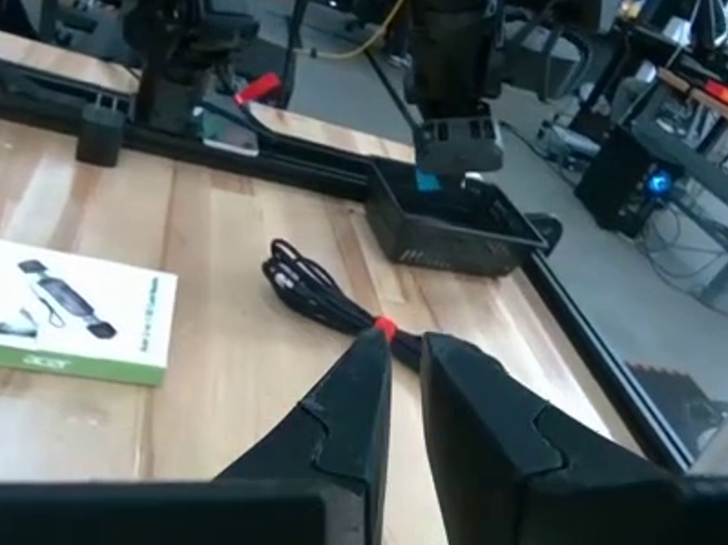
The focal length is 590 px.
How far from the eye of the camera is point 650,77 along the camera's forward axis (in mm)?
3624

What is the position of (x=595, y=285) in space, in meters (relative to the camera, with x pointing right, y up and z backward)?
(1.059, -0.057, -2.722)

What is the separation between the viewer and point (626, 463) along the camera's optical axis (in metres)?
0.062

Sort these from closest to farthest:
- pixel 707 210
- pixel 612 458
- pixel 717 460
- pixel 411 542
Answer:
pixel 612 458 < pixel 717 460 < pixel 411 542 < pixel 707 210

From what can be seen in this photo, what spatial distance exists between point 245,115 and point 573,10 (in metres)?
0.345

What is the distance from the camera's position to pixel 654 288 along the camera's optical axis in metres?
2.932

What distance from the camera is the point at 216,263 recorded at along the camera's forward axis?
427 millimetres

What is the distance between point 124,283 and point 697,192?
3609 mm

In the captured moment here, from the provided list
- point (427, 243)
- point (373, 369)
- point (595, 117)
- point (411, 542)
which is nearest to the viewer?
point (373, 369)

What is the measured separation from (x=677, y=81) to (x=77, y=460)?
149.17 inches

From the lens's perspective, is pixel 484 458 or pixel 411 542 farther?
pixel 411 542

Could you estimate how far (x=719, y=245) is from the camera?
3061mm

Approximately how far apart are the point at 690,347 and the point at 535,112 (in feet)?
8.818

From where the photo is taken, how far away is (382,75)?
13.611ft

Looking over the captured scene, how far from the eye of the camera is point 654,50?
358.5cm

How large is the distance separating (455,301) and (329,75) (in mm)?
3539

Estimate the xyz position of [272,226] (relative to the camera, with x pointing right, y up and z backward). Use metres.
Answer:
(-0.076, 0.038, -0.496)

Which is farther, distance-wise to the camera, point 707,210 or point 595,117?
point 595,117

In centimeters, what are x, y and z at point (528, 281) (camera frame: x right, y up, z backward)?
(16.2, -0.9, -59.0)

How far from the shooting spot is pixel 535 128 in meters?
4.365

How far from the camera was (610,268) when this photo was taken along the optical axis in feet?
9.650

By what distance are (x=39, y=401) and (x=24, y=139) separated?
264 millimetres
